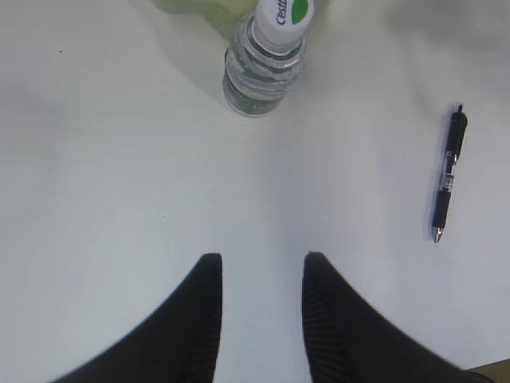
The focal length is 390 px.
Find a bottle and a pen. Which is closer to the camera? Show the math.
Bottle: at (264, 55), depth ≈ 25.8 cm
Pen: at (459, 120), depth ≈ 41.7 cm
Compare the depths: 25.8 < 41.7
Closer: bottle
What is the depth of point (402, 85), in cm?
41.8
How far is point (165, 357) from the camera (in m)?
0.068
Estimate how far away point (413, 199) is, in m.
0.414
